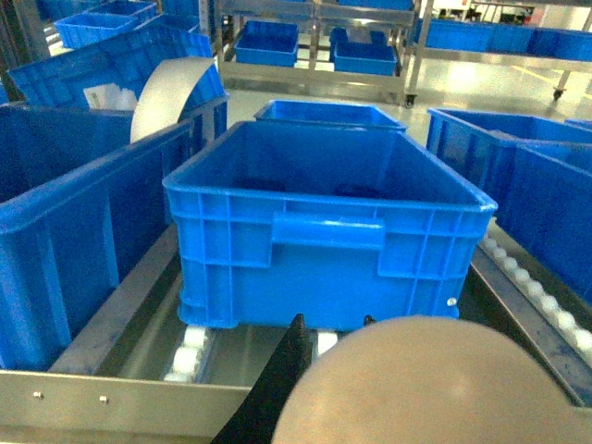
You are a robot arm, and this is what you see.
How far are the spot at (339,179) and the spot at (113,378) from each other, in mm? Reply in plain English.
559 mm or so.
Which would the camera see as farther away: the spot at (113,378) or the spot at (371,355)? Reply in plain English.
The spot at (113,378), by depth.
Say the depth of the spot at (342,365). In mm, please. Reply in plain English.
About 76 mm.
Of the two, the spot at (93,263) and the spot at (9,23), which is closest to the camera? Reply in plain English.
The spot at (93,263).
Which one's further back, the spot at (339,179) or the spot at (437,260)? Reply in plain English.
I'd go with the spot at (339,179).
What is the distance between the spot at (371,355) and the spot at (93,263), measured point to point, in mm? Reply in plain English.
Looks like 397 mm.
